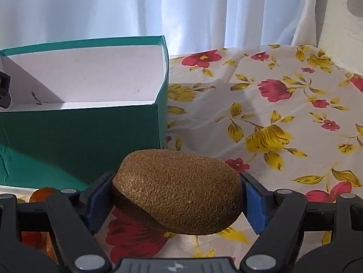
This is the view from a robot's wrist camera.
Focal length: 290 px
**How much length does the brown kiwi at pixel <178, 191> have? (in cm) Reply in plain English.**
The estimate for the length of the brown kiwi at pixel <178, 191> is 5.6 cm.

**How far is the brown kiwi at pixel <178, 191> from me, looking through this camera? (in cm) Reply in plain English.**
Relative to the camera, the brown kiwi at pixel <178, 191> sits at a depth of 11.2 cm.

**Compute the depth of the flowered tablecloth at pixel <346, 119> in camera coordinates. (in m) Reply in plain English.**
Relative to the camera, the flowered tablecloth at pixel <346, 119> sits at a depth of 0.411 m.

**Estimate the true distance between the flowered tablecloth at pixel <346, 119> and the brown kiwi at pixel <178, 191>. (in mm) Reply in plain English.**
The distance of the flowered tablecloth at pixel <346, 119> from the brown kiwi at pixel <178, 191> is about 408 mm.

